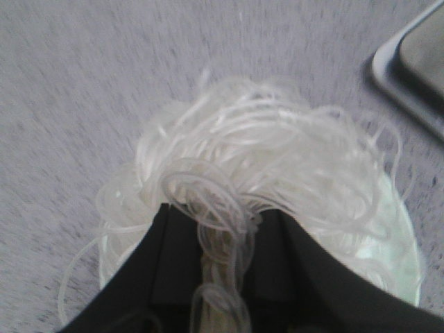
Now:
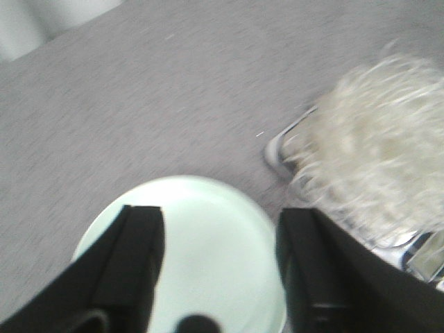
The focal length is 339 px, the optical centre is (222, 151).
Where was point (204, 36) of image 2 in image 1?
out of view
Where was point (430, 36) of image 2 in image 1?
out of view
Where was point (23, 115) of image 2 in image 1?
[52, 48]
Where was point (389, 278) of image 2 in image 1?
on the gripper
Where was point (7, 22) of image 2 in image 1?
out of view
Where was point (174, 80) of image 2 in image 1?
out of view
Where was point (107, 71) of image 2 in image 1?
out of view
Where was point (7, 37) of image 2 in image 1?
out of view
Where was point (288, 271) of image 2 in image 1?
on the gripper
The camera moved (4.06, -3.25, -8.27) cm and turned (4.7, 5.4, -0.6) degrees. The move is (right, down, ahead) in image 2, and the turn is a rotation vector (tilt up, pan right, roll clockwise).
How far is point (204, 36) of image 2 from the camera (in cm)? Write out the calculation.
In image 1: out of view, so can't triangulate
Estimated depth ≈ 46.7 cm
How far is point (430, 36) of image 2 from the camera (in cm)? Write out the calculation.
In image 1: out of view, so can't triangulate
Estimated depth ≈ 45.9 cm
